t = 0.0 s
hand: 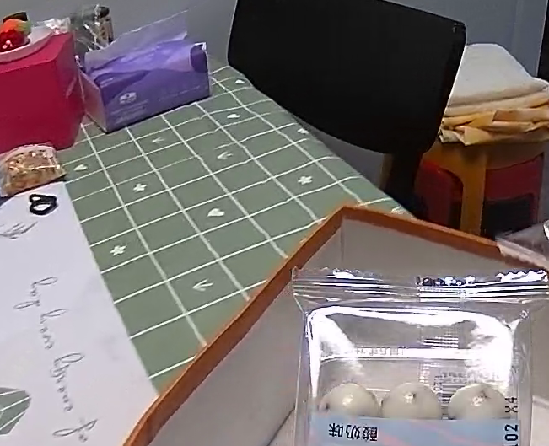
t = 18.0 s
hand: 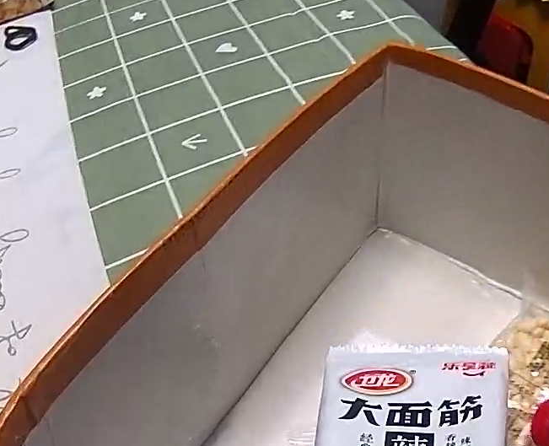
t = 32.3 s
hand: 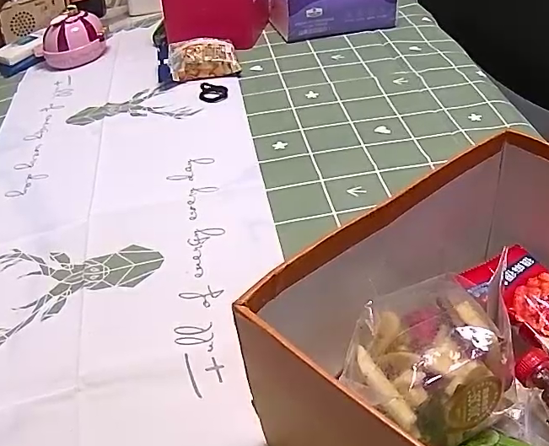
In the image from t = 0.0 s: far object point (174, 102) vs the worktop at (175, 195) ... Point (174, 102)
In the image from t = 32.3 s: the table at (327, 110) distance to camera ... 25.3 inches
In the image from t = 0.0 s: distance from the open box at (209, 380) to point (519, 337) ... 7.3 inches
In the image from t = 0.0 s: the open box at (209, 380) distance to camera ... 11.9 inches
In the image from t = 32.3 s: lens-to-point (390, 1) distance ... 31.1 inches
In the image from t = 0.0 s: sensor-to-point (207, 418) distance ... 12.1 inches
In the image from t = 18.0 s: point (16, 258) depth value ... 13.5 inches
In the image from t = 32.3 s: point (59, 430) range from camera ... 14.4 inches
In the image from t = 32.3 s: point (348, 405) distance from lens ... 9.0 inches
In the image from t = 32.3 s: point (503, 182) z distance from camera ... 15.2 inches
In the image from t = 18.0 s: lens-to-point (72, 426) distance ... 6.8 inches
